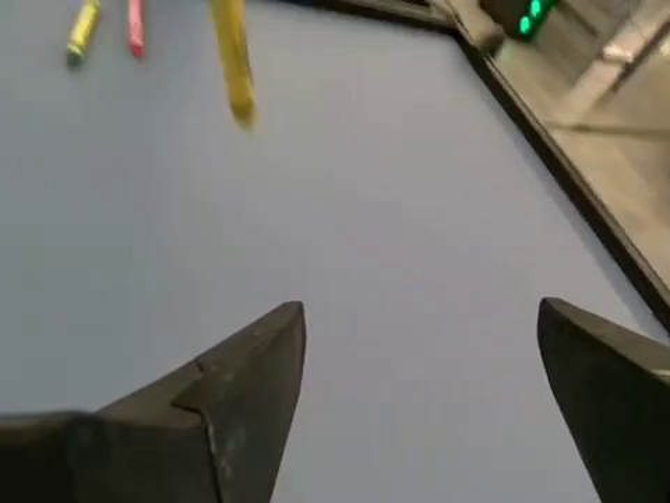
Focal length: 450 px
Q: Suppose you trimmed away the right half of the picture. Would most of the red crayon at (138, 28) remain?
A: yes
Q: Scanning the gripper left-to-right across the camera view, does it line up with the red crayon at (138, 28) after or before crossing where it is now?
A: before
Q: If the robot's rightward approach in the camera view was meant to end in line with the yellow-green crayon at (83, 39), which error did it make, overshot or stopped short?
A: overshot
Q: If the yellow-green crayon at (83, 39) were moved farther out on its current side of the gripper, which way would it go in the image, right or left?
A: left
